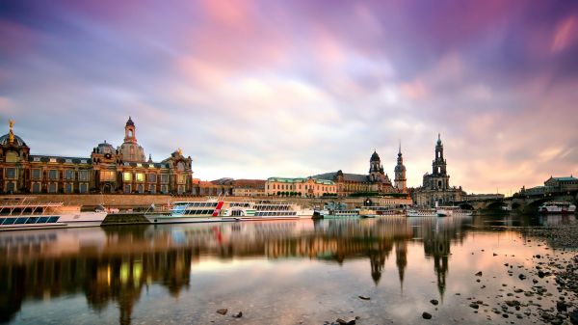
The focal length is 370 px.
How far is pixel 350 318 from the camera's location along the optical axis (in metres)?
15.6

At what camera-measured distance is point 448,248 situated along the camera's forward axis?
3697 cm

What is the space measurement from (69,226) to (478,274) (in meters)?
61.1

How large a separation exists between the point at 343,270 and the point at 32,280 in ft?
63.9

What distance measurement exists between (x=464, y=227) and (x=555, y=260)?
4151 cm

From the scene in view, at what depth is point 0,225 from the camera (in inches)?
2170

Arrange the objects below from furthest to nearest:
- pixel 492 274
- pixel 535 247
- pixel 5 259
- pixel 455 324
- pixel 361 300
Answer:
pixel 535 247, pixel 5 259, pixel 492 274, pixel 361 300, pixel 455 324

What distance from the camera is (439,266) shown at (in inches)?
1063

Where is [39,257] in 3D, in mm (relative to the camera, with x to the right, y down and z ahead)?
(-20487, 7767, 30594)

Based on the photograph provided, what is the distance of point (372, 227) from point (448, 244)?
1125 inches

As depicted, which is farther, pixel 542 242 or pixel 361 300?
pixel 542 242

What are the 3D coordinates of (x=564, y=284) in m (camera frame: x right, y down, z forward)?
(15.23, 6.72, 20.59)

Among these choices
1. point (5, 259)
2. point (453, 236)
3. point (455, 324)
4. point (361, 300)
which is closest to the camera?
point (455, 324)

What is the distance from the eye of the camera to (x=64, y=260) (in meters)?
28.6

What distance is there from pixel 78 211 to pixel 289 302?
63.1 metres

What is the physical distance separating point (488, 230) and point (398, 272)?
132 feet

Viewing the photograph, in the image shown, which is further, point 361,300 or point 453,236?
point 453,236

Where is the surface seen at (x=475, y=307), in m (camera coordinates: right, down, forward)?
(8.54, 6.62, 17.03)

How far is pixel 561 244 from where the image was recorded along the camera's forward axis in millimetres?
37906

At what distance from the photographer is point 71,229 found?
59.0 meters

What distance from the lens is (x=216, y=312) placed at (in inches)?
645

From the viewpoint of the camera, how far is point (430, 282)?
2211cm

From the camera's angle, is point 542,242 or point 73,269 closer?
point 73,269
